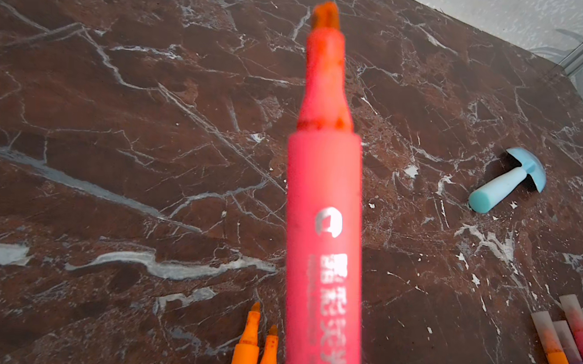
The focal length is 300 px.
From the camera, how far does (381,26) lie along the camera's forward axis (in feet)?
1.524

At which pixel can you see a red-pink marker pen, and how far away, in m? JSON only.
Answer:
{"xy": [323, 264], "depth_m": 0.055}

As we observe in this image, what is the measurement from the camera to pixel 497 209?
13.39 inches

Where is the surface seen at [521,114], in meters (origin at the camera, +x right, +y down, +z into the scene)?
(0.395, -0.109, 0.483)

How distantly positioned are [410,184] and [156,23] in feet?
0.967

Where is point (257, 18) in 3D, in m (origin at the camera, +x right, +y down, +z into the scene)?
(-0.037, -0.178, 0.372)

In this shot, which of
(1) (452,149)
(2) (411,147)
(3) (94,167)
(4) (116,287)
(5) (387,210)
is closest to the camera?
(4) (116,287)

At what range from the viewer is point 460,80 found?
0.467 meters

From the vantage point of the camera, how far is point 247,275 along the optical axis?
0.712 feet

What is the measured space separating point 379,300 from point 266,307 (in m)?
0.094

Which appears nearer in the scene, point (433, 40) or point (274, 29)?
point (274, 29)

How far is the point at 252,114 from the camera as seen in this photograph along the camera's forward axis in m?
0.295

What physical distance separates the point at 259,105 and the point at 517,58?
0.605 metres

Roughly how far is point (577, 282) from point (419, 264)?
0.240 meters

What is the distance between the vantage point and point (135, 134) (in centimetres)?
24.8

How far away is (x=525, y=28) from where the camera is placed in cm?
64.4

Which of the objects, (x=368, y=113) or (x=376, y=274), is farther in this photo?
(x=368, y=113)

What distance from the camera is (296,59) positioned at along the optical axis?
0.358 m
